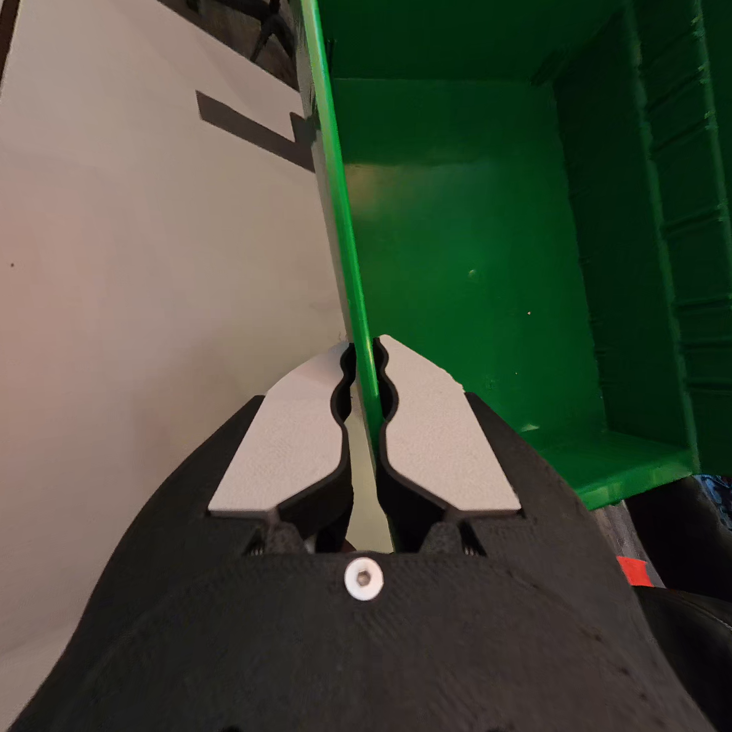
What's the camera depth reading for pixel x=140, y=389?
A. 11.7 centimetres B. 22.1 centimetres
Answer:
B
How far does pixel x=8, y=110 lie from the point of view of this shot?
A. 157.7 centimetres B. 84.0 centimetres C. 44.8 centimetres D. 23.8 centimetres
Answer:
D
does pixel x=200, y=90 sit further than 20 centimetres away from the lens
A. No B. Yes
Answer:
B
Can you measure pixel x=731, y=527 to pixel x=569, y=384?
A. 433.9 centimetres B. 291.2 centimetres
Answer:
A
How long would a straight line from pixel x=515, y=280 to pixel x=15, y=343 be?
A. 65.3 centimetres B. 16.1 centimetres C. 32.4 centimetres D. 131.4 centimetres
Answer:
C
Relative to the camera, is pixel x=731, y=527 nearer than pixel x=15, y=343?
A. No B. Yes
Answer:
A
